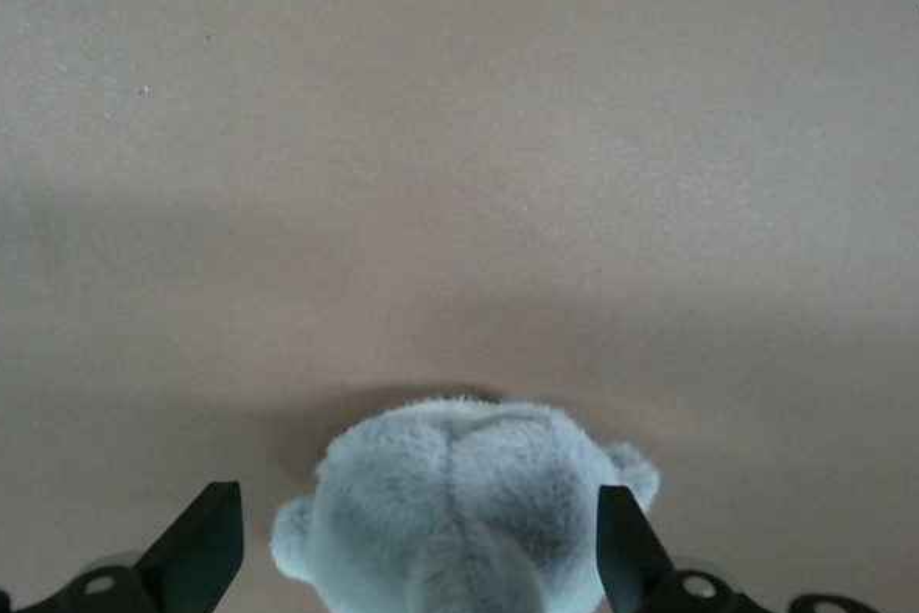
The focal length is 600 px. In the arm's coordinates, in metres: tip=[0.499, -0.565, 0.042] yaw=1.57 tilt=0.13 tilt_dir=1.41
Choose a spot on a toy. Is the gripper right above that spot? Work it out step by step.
Toy: pixel (443, 534)
Where the gripper would land: (419, 519)
Offset right in the image ≈ 0.004 m
Offset up in the image ≈ 0.007 m, after correcting for the viewing angle (in raw pixels, the point is below the landing spot)
Image right, in the arm's axes = (cos(yaw), sin(yaw)) = (cos(1.57), sin(1.57)) = (0.001, 1.000)
Image up, in the arm's axes = (-sin(yaw), cos(yaw)) = (-1.000, 0.001)
Move = offset right × image right + offset up × image up = 0.004 × (0.001, 1.000) + 0.007 × (-1.000, 0.001) = (-0.007, 0.004) m
Target = tip + move = (0.499, -0.565) + (-0.007, 0.004) = (0.492, -0.561) m
Distance to move = √((-0.007)² + 0.004²) = 0.008 m
Lined up (within 0.02 m)? 0.008 < 0.02, so yes
